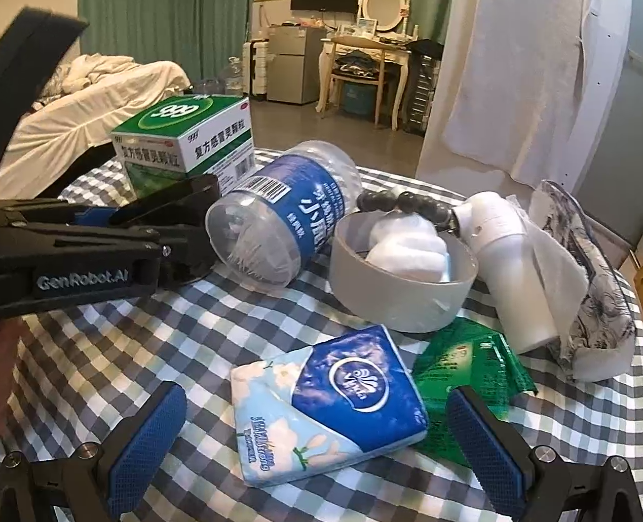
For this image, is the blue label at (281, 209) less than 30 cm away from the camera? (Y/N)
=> Y
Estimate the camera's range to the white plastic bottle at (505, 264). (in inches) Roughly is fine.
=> Its depth is about 7 in.
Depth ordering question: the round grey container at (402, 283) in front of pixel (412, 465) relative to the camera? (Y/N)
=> N
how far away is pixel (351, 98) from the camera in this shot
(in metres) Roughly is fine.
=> Roughly 2.49 m.
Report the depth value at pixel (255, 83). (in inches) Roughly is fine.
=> The depth is 108 in.
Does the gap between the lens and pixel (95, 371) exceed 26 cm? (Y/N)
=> N
